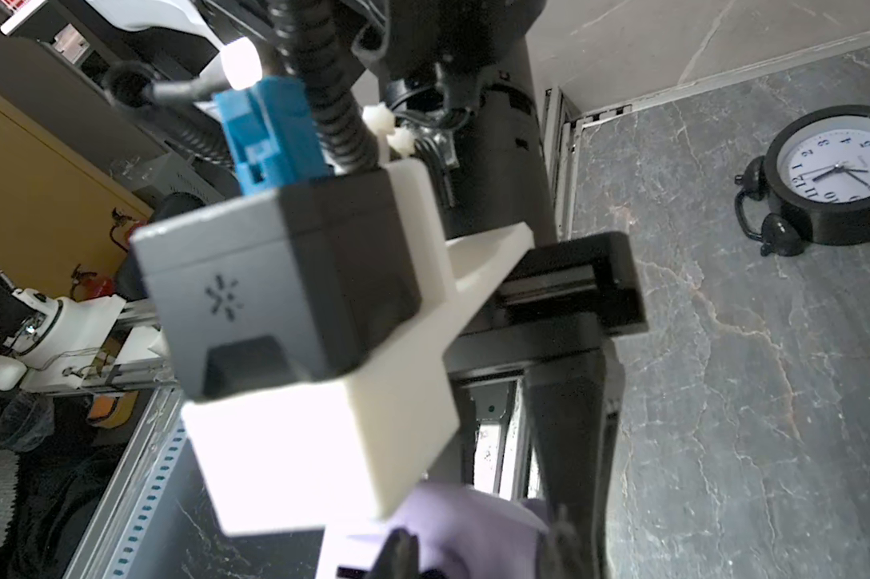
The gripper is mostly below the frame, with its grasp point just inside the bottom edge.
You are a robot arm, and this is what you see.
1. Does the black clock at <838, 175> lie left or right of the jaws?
right
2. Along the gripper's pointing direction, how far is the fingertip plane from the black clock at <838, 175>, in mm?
339
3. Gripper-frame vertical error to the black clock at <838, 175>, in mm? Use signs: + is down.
53
